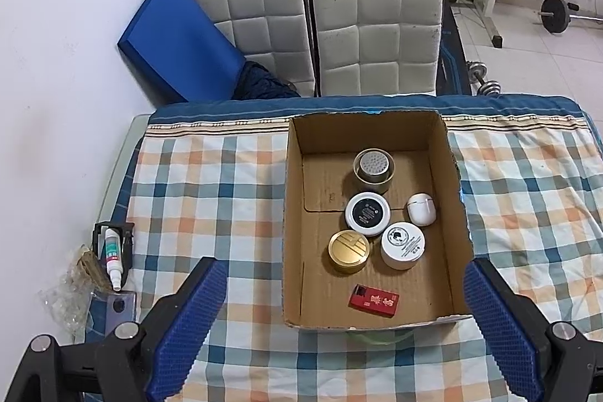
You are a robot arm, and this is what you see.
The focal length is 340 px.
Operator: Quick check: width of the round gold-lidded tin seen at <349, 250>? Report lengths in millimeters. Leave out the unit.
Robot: 68
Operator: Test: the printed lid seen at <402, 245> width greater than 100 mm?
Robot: No.
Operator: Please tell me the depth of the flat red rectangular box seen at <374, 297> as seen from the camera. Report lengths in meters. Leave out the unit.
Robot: 0.492
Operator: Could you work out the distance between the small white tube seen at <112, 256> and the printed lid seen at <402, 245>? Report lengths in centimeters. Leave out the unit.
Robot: 53.5
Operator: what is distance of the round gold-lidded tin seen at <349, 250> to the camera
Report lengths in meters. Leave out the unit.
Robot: 0.517
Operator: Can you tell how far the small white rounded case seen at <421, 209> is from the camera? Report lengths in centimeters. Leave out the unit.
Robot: 55.9
